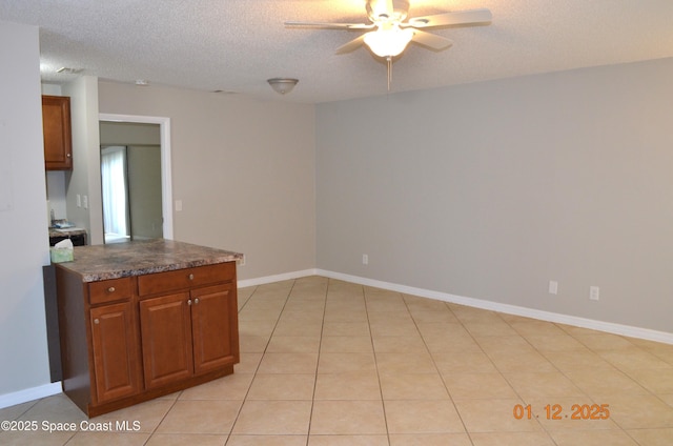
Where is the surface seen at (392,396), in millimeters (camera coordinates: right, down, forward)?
(352, 1083, 3125)

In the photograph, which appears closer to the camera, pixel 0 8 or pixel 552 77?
pixel 0 8

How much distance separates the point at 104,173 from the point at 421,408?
6.10 meters

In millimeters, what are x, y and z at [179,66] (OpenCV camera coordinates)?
(-1296, -1287, 4113)

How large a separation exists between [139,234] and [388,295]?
3.58 m

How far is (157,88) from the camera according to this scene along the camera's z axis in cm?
516

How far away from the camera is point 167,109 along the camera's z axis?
524cm

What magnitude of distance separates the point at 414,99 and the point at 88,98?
10.6ft

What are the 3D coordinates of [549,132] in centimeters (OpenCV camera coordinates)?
(193, -82, 452)

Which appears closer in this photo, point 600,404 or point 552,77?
point 600,404

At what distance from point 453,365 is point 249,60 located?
276cm

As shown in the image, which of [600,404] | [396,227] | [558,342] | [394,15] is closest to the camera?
[394,15]

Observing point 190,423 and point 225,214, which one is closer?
point 190,423

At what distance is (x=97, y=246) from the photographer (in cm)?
363

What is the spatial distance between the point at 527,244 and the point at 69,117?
14.7ft

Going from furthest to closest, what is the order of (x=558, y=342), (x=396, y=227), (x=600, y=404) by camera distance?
1. (x=396, y=227)
2. (x=558, y=342)
3. (x=600, y=404)

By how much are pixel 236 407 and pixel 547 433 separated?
176cm

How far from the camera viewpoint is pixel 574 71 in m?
4.32

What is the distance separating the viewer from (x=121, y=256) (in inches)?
128

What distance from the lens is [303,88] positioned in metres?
5.20

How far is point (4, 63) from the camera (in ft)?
9.52

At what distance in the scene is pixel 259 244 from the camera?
6.12 metres

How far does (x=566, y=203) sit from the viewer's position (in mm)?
4453
